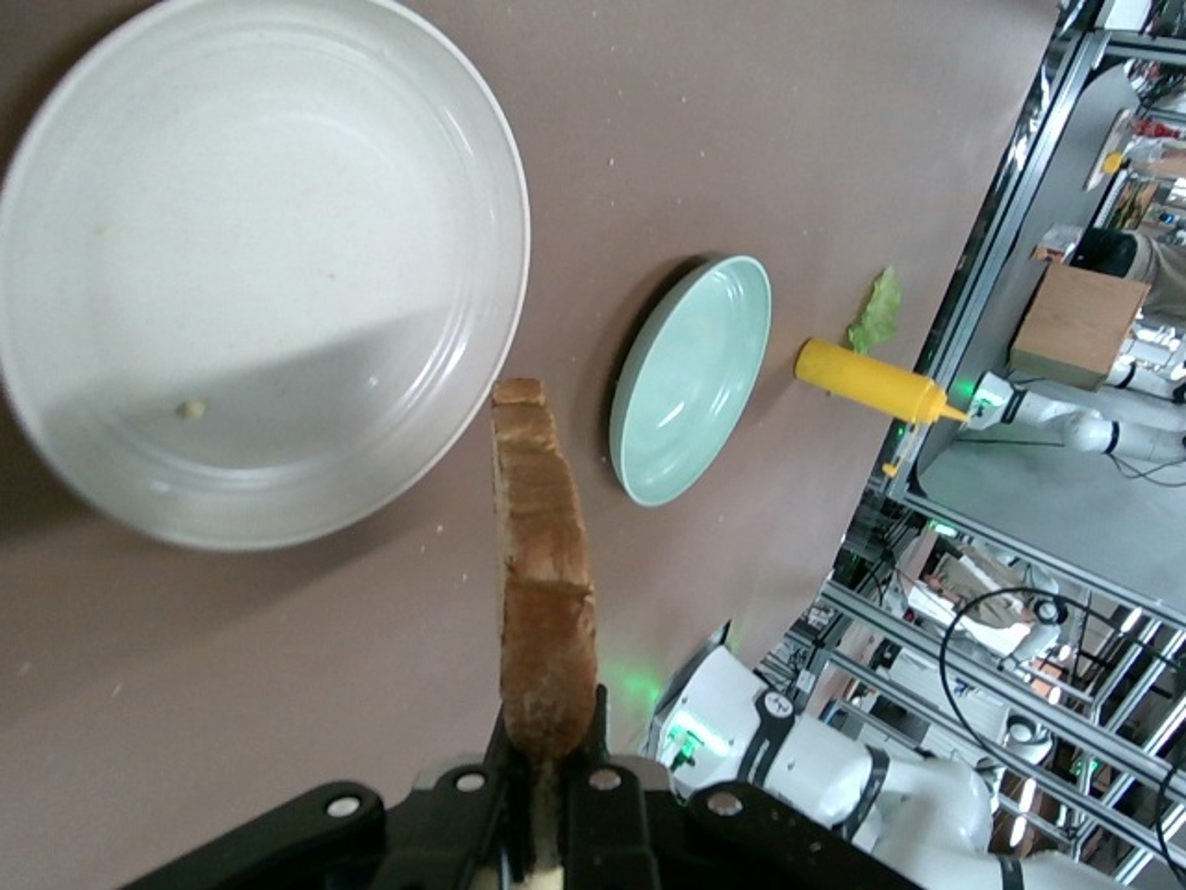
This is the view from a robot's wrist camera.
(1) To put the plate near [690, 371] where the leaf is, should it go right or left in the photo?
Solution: Right
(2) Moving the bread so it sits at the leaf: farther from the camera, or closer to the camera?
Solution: Farther
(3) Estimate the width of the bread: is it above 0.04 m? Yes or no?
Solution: No
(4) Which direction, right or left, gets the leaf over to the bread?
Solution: Left
